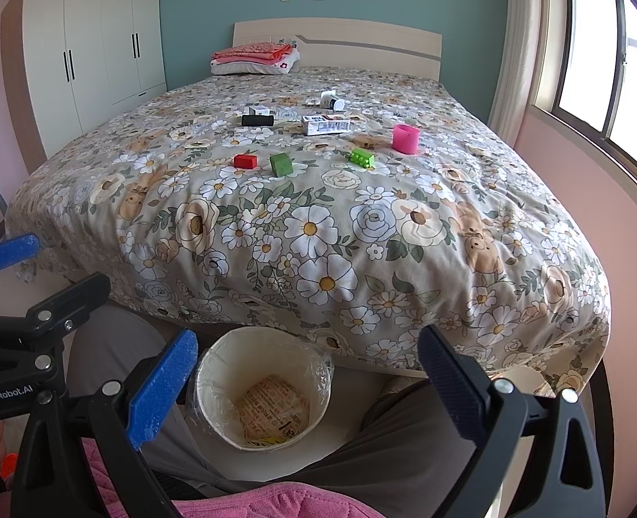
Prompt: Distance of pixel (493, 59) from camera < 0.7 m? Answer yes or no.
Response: no

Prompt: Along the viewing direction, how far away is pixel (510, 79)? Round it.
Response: 131 cm

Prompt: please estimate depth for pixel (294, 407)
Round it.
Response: 66 cm

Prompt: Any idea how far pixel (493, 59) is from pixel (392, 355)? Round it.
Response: 249 cm

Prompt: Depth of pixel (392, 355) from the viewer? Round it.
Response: 46 cm

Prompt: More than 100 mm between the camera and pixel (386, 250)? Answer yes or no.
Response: yes

